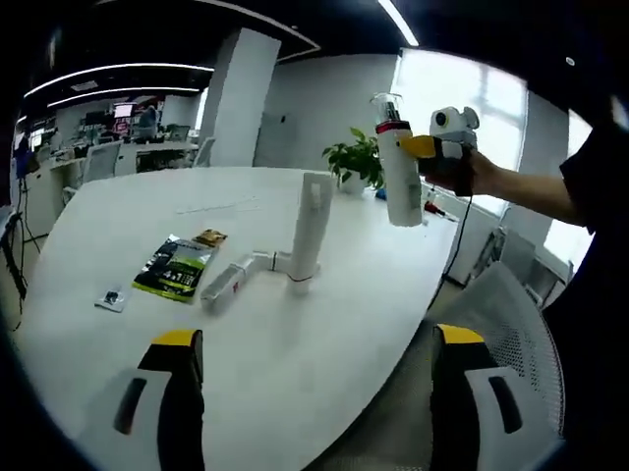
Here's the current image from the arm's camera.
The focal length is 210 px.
Question: To pick up the tall white tube seen at <317, 188>, how wide is it across? Use a full sentence.
Answer: From the image, the width of the tall white tube seen at <317, 188> is estimated at 0.039 m.

Question: Camera distance of the tall white tube seen at <317, 188>? Use a full sentence.
Answer: The distance from the camera to the tall white tube seen at <317, 188> is 0.252 m.

